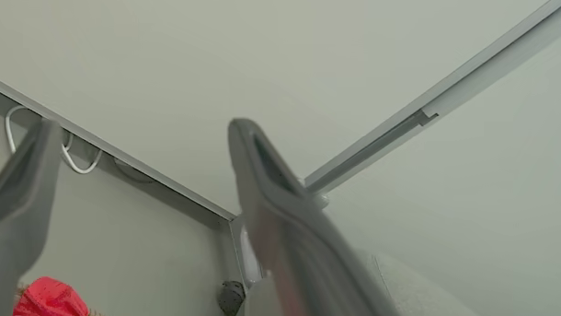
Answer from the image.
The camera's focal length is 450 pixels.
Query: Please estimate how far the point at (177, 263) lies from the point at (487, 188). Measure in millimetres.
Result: 654 millimeters
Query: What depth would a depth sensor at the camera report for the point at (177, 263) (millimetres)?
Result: 875 millimeters
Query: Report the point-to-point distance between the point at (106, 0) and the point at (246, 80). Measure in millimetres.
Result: 269 millimeters
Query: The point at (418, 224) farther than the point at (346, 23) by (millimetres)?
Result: 383 millimeters
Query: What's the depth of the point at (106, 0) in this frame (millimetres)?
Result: 604 millimeters
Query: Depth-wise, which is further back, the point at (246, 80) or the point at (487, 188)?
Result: the point at (487, 188)
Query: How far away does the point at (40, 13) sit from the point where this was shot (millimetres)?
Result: 591 millimeters
